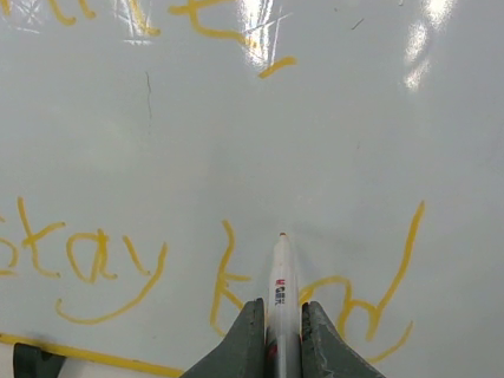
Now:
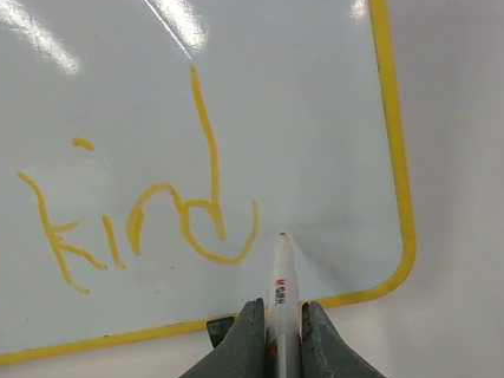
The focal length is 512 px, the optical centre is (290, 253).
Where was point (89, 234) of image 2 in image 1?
[253, 291]
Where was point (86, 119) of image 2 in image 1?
[308, 205]
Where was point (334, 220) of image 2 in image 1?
[468, 362]
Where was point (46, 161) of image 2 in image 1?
[254, 222]
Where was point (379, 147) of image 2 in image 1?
out of view
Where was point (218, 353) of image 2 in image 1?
on the gripper
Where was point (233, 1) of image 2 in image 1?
[482, 170]
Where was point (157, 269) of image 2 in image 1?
hidden
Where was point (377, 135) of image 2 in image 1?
out of view
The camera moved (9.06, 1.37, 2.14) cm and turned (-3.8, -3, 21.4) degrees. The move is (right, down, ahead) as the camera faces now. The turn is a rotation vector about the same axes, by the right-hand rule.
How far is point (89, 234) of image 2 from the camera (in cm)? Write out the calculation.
Same point in image 1: (253, 291)
Lens distortion: small
With the camera's turn undone = (253, 291) rotated by (3.8, 3, -21.4) degrees = (289, 264)
Disparity in x = 289 - 89 = 200 px
Pixels from centre = 289 - 290 = -1 px
Depth = (focal length * move right - pixels from centre * move ahead) / disparity = (512 * 9.06 - (-1) * 2.14) / 200 = (4638.72 - (-2.14)) / 200 = 4640.86 / 200 = 23.2 cm
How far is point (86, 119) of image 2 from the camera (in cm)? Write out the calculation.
Same point in image 1: (308, 205)
Lens distortion: small
With the camera's turn undone = (308, 205) rotated by (3.8, 3, -21.4) degrees = (309, 163)
Disparity in x = 309 - 86 = 223 px
Pixels from centre = 309 - 290 = 19 px
Depth = (focal length * move right - pixels from centre * move ahead) / disparity = (512 * 9.06 - 19 * 2.14) / 223 = (4638.72 - 40.66) / 223 = 4598.06 / 223 = 20.6 cm
